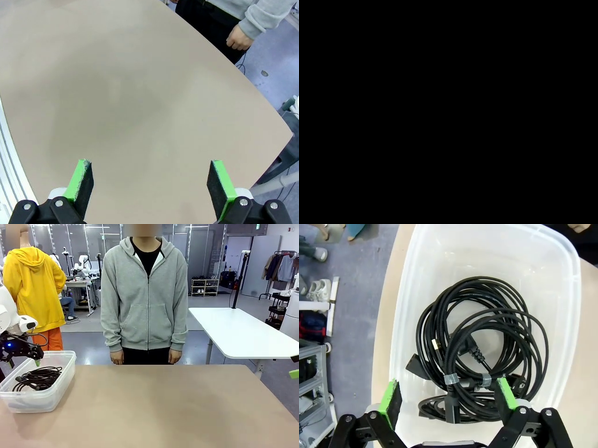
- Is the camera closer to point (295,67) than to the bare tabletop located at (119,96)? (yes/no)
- No.
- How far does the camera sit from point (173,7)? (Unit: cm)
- 218.7 cm.
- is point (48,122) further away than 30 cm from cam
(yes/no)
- Yes.
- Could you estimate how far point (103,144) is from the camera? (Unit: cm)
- 41.7 cm.
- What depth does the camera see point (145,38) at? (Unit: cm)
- 57.8 cm.
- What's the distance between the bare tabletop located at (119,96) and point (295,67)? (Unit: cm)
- 233.3 cm.
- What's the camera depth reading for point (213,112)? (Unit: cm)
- 48.1 cm.
